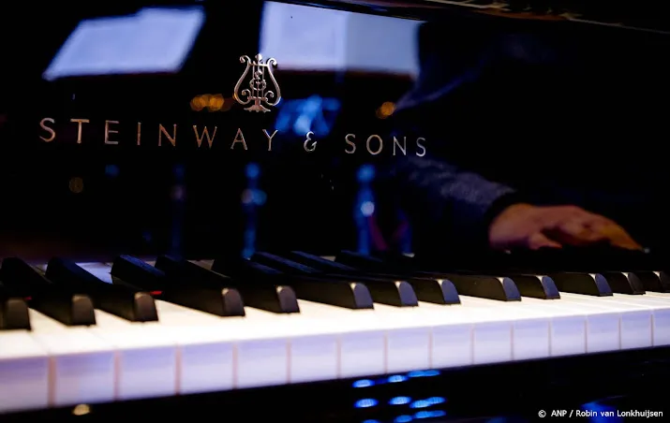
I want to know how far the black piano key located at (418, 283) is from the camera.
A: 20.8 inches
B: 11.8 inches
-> A
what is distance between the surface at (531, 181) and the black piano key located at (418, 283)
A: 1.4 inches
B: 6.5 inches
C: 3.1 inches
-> B
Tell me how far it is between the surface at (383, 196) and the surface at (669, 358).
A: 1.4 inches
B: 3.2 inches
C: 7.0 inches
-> C
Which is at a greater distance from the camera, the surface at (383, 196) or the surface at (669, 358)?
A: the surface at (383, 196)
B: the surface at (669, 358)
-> A
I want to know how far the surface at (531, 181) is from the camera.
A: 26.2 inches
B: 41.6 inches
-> A
